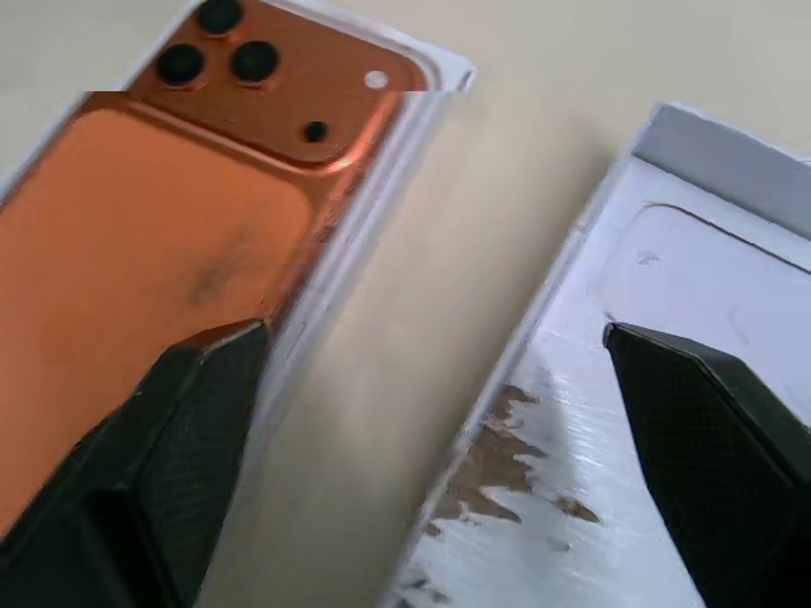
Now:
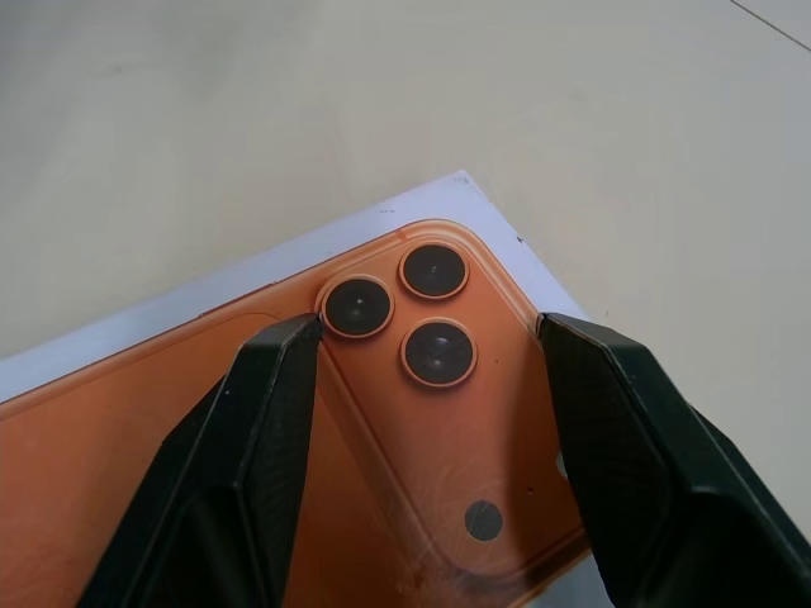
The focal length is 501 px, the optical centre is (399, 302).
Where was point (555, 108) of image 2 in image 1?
out of view
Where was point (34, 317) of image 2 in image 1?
out of view
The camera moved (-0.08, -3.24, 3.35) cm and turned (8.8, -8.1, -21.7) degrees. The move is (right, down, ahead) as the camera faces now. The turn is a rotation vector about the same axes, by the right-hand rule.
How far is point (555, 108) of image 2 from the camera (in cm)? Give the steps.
Same point in image 1: out of view, so can't triangulate
Depth ≈ 16.0 cm
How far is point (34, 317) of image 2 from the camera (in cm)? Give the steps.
Same point in image 1: out of view, so can't triangulate
Depth ≈ 12.3 cm
